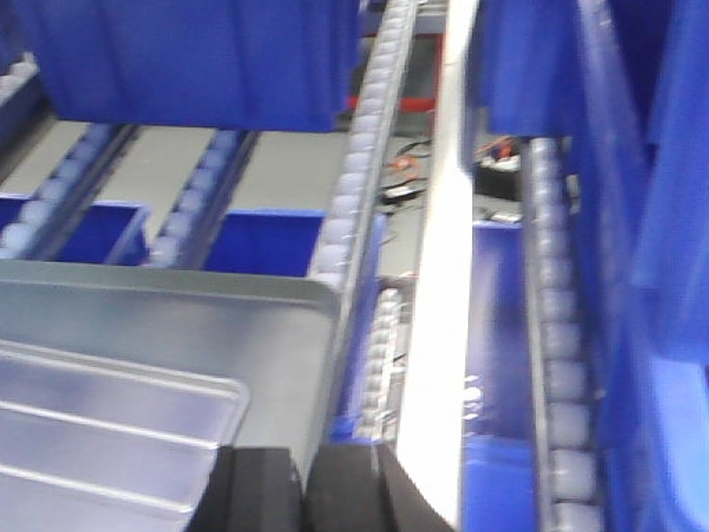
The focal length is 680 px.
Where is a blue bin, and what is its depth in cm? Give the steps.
Location: (211, 61)
Edges: (39, 63), (348, 63)
Apparent size = 348 - 39 = 309 px
Physical size ≈ 39.1 cm
Distance from the camera = focal length * physical size / apparent size = 680 * 39.1 / 309 = 86.0 cm
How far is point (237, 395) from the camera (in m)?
0.505
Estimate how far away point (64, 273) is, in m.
0.605
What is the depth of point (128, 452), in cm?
47.5
